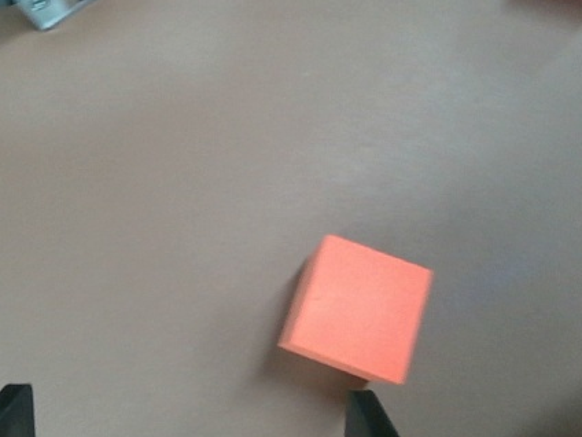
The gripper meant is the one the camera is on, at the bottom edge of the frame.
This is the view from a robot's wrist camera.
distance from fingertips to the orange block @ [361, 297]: 14 cm.
